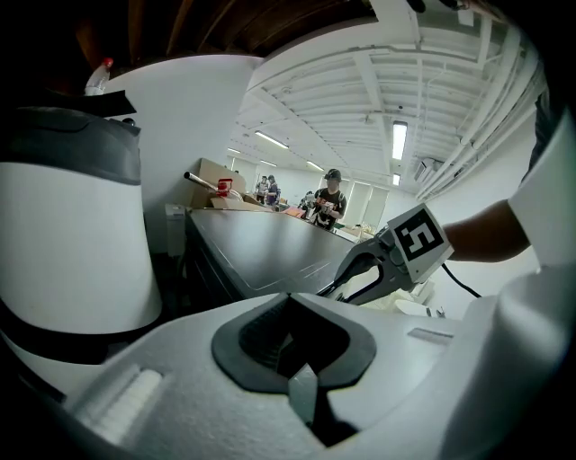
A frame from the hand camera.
From where the picture was taken, point (258, 108) is about 2.33 meters away.
Depth-wise, of point (269, 125) and point (364, 269), the nearer is point (364, 269).
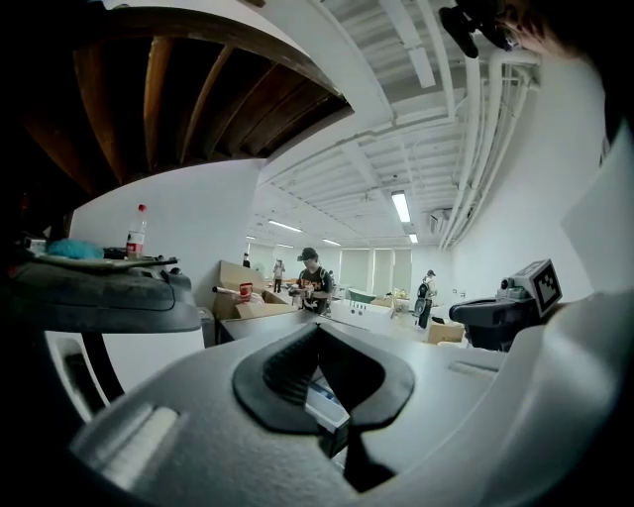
From where the picture was taken, point (323, 152) is about 1.43 meters away.
Depth-wise, of point (312, 194) and point (324, 292), the nearer is point (324, 292).
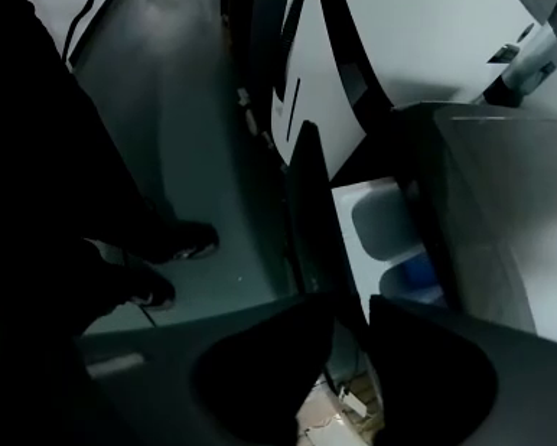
From where the picture was taken, point (243, 162) is about 1.06 meters away.
Depth-wise, of point (233, 136) and point (442, 7), the nearer is point (442, 7).
